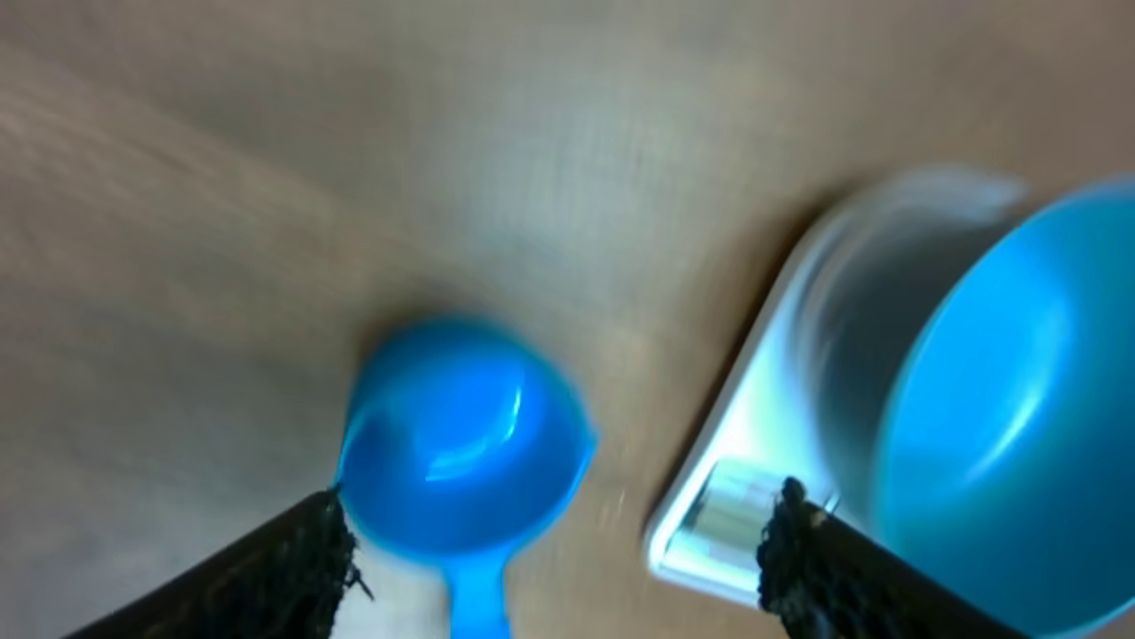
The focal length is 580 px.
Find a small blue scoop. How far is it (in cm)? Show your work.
Location: (470, 441)
Edges: (410, 558), (512, 338)
Apparent span = √((512 - 410)² + (558 - 338)²) = 242 px
True span ≈ 9.5 cm
Depth = focal length × true span / apparent span = 580 × 9.5 / 242 = 22.8 cm
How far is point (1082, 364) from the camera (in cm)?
25.6
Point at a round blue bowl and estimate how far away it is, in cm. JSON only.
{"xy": [1002, 513], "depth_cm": 26.6}
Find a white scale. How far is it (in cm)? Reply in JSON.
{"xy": [944, 203], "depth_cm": 29.0}
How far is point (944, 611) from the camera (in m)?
0.060
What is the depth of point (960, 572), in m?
0.249
